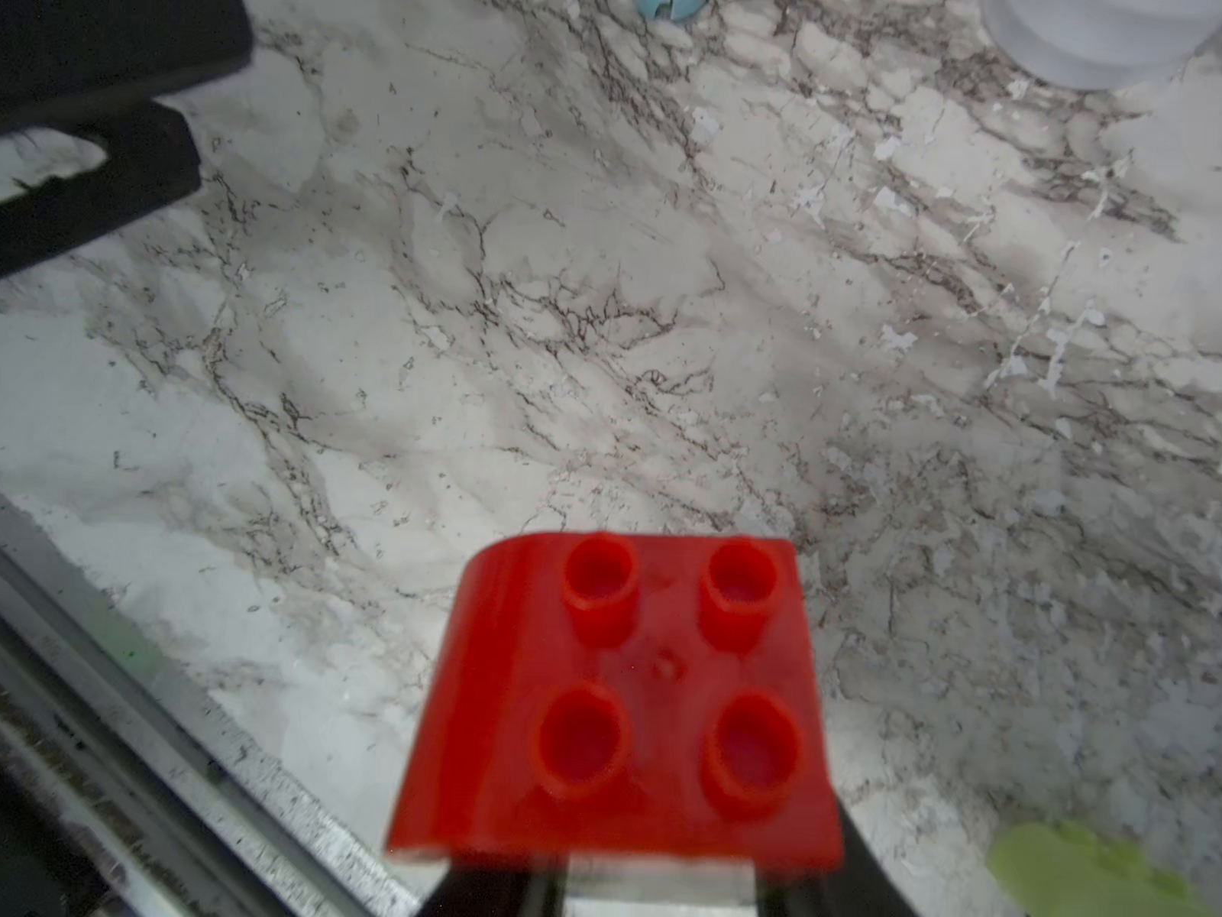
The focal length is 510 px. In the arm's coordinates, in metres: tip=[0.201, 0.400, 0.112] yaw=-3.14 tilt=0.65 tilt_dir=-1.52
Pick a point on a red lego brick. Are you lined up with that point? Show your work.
Red lego brick: at (619, 708)
Going straight down, the gripper lands at: (651, 748)
Gap right in the image ~ -0.002 m
Gap up in the image ~ 0.017 m
Image right, in the arm's axes = (cos(yaw), sin(yaw)) = (cos(-3.14), sin(-3.14)) = (-1.000, -0.002)
Image up, in the arm's axes = (-sin(yaw), cos(yaw)) = (0.002, -1.000)
Move = gap right * image right + gap up * image up = -0.002 * (-1.000, -0.002) + 0.017 * (0.002, -1.000) = (0.002, -0.017) m
Goal = tip + move = (0.201, 0.400) + (0.002, -0.017) = (0.203, 0.383) m
Length of the move = sqrt(0.002**2 + (-0.017)**2) = 0.017 m
Lined up (within 0.02 m)? 0.017 < 0.02, so yes
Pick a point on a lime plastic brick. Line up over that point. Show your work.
Lime plastic brick: at (1084, 870)
Going straight down, the gripper lands at: (651, 748)
Gap right in the image ~ 0.131 m
Gap up in the image ~ -0.054 m
Image right, in the arm's axes = (cos(yaw), sin(yaw)) = (cos(-3.14), sin(-3.14)) = (-1.000, -0.002)
Image up, in the arm's axes = (-sin(yaw), cos(yaw)) = (0.002, -1.000)
Move = gap right * image right + gap up * image up = 0.131 * (-1.000, -0.002) + (-0.054) * (0.002, -1.000) = (-0.131, 0.054) m
Goal = tip + move = (0.201, 0.400) + (-0.131, 0.054) = (0.070, 0.454) m
Length of the move = sqrt((-0.131)**2 + 0.054**2) = 0.142 m
Lined up before the move (within 0.02 m)? 0.142 >= 0.02, so no
